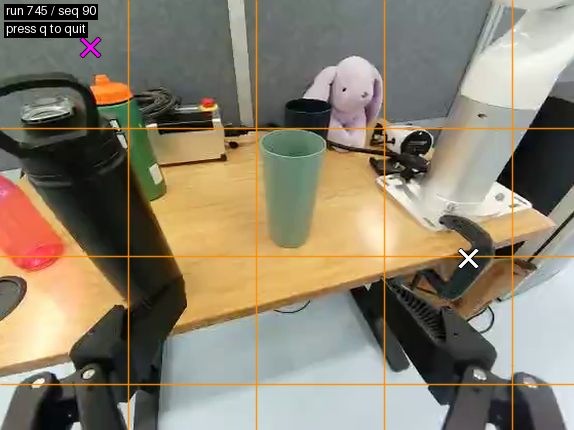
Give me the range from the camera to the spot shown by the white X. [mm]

Maybe 409mm.

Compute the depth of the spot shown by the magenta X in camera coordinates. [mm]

Approximately 572mm.

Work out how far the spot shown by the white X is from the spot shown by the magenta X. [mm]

That's roughly 905mm.

